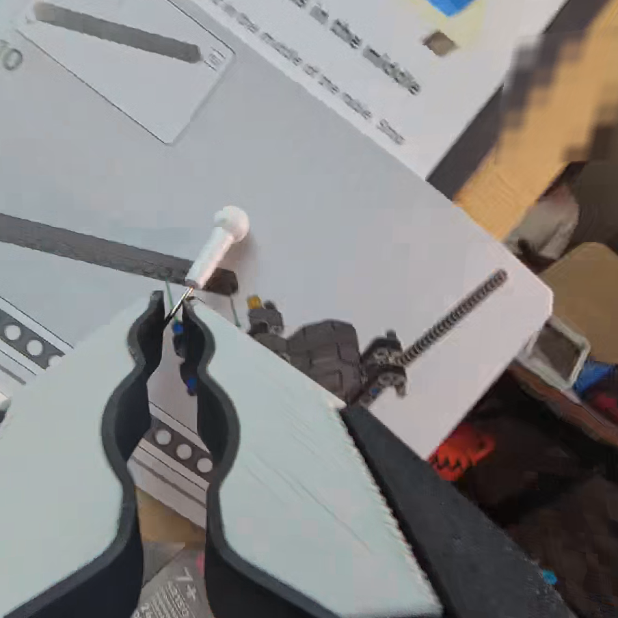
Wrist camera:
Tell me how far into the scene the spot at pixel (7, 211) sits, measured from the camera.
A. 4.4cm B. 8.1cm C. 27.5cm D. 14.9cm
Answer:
D. 14.9cm
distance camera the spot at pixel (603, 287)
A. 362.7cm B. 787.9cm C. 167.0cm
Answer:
C. 167.0cm
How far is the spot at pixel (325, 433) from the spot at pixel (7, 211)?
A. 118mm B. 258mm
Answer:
A. 118mm
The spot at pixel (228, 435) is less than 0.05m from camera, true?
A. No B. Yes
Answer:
A. No
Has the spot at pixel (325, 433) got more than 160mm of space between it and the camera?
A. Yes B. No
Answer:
B. No
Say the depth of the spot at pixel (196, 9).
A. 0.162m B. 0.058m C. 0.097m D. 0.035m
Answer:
A. 0.162m
